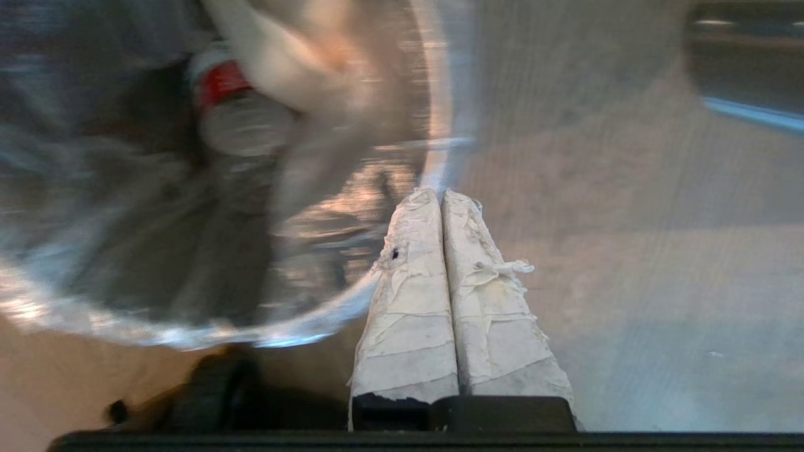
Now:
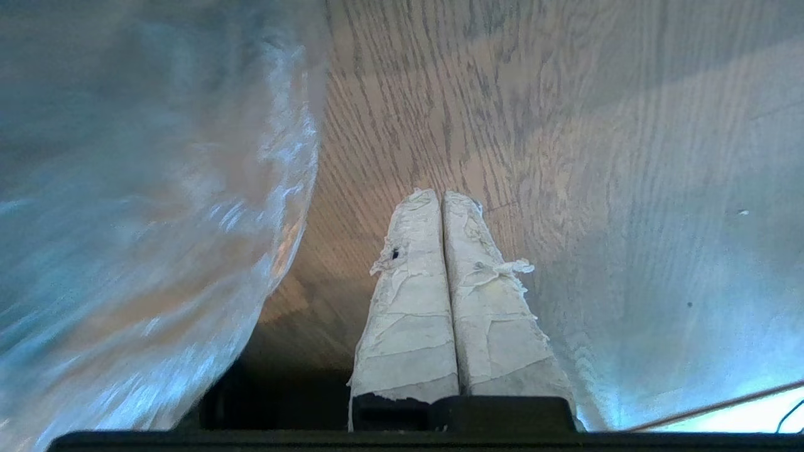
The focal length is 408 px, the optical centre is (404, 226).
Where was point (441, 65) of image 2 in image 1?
[518, 168]
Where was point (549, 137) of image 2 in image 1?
[579, 244]
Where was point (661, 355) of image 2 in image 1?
out of view
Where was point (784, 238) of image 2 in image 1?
[744, 387]
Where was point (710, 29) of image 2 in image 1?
[711, 201]
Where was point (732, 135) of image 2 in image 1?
[715, 285]
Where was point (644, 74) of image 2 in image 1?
[659, 218]
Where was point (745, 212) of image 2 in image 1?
[715, 353]
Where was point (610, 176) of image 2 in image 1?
[617, 289]
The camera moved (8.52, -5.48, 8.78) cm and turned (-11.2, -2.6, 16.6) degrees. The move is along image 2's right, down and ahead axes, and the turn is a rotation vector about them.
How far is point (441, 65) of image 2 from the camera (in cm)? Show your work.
In image 1: (518, 168)
Lens distortion: small
With the camera's turn undone = (518, 168) rotated by (11.2, 2.6, -16.6) degrees = (510, 47)
Disparity in x = 510 - 441 = 69 px
Pixels from centre = 510 - 404 = 106 px
Depth = (focal length * move right - pixels from centre * move ahead) / disparity = (408 * 8.52 - 106 * 8.78) / 69 = (3476.16 - 930.68) / 69 = 2545.48 / 69 = 36.9 cm
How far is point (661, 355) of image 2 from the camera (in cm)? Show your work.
In image 1: out of view, so can't triangulate
Depth by eye ~ 71.4 cm
